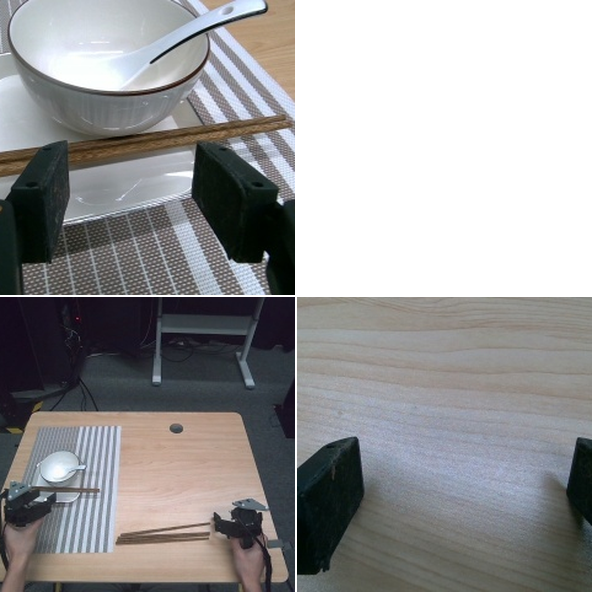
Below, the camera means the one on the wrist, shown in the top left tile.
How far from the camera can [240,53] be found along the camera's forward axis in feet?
0.95

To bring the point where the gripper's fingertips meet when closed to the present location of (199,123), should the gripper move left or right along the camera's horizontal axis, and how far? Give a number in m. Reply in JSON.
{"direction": "right", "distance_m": 0.044}

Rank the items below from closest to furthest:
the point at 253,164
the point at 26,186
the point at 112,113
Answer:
the point at 26,186, the point at 112,113, the point at 253,164

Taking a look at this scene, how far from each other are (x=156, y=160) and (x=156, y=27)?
0.09 metres

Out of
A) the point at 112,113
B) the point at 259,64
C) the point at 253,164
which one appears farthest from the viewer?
the point at 259,64

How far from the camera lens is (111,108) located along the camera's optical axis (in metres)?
0.13

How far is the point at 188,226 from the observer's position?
0.546ft

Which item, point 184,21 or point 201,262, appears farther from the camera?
point 184,21

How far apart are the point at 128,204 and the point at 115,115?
61mm

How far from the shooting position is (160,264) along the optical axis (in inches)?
5.89

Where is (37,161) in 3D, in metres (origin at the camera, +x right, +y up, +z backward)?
(-0.035, -0.005, -0.081)

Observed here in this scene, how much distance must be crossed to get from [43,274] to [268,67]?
271 mm

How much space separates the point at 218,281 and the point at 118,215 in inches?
2.53

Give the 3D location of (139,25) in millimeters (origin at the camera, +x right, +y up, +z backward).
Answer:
(-6, 88, -193)

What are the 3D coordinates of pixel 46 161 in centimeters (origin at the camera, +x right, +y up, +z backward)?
(-3.2, -0.5, -8.1)

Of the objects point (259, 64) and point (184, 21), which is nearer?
point (184, 21)

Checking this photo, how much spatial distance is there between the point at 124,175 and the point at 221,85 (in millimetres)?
135

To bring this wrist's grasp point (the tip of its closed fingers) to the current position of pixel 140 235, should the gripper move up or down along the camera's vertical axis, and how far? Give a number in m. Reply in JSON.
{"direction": "down", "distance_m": 0.044}

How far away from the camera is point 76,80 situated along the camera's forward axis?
181 mm

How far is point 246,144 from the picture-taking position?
216 mm

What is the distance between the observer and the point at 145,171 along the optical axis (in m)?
0.18

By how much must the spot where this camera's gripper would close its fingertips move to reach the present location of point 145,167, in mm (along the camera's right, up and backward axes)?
(7, -6, -68)

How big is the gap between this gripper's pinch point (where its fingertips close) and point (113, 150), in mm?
47

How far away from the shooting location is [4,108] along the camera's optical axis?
0.612ft

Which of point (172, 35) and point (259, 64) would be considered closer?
point (172, 35)

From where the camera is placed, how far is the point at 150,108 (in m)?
0.14

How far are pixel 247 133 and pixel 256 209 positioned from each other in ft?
0.41
